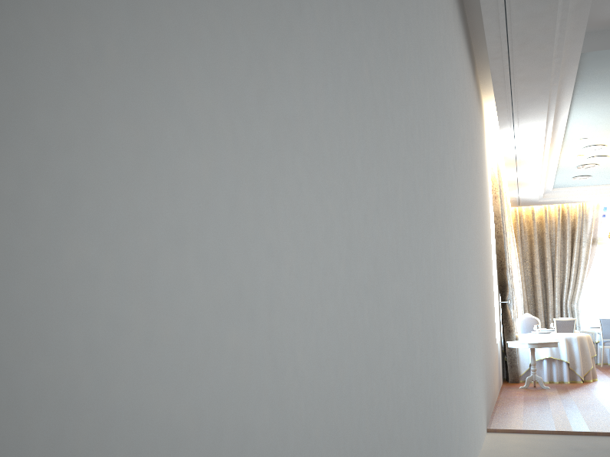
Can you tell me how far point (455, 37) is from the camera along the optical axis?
6.04 m

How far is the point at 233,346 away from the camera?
115 cm

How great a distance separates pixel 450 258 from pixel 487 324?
13.9 ft

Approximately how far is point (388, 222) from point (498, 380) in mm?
8742

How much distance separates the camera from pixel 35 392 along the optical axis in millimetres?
679

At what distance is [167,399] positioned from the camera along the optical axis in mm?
926

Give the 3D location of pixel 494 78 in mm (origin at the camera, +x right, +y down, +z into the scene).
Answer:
(2286, -1808, 8275)

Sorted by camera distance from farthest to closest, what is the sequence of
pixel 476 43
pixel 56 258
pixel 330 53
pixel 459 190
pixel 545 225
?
pixel 545 225 → pixel 476 43 → pixel 459 190 → pixel 330 53 → pixel 56 258

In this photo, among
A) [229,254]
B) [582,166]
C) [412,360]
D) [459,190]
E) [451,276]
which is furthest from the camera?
[582,166]

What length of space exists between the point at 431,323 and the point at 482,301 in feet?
14.4

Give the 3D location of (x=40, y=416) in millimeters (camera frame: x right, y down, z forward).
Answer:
(-268, 191, 684)

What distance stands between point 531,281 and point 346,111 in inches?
679

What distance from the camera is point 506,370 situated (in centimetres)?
1240

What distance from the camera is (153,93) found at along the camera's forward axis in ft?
3.10

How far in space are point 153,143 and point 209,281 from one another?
0.25 m

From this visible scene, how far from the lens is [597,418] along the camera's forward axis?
25.8ft

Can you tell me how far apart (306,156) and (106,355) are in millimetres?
903

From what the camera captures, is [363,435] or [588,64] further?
[588,64]

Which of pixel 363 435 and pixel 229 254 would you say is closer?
pixel 229 254

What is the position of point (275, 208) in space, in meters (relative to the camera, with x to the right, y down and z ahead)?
(-0.06, -0.04, 1.38)

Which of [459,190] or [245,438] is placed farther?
[459,190]

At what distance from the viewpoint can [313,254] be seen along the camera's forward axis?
1.61m

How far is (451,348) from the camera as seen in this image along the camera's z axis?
4379mm
